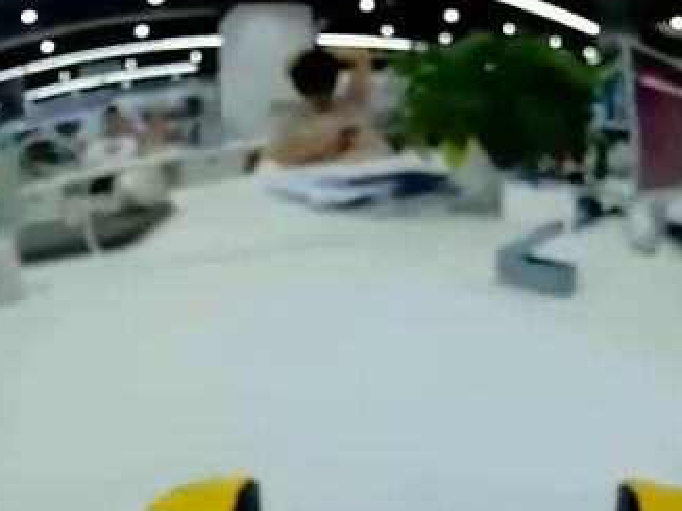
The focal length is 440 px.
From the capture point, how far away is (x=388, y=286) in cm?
36.9

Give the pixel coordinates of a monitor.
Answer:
(668, 126)

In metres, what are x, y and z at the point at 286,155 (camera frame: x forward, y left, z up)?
(1.788, 0.232, 0.405)

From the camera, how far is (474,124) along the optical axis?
53.9 cm

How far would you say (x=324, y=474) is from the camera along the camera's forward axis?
0.173 meters

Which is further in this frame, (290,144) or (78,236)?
(290,144)

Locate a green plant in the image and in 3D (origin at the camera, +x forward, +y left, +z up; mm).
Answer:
[507,101], at (510, -201, 199)

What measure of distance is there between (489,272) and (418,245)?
110 millimetres

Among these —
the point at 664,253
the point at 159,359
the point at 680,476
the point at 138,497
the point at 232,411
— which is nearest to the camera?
the point at 680,476

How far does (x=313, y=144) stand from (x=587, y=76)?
1295mm

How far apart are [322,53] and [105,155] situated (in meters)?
2.744

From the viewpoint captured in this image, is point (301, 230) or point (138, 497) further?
point (301, 230)

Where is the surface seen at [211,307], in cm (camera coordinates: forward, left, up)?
(35.5, 10.8, -4.1)

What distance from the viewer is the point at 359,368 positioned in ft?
0.830

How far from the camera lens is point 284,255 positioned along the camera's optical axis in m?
0.474

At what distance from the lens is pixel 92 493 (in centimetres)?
16.3

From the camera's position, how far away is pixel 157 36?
205.50 inches

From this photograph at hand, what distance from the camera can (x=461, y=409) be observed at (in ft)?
0.671

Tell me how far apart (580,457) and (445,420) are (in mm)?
67
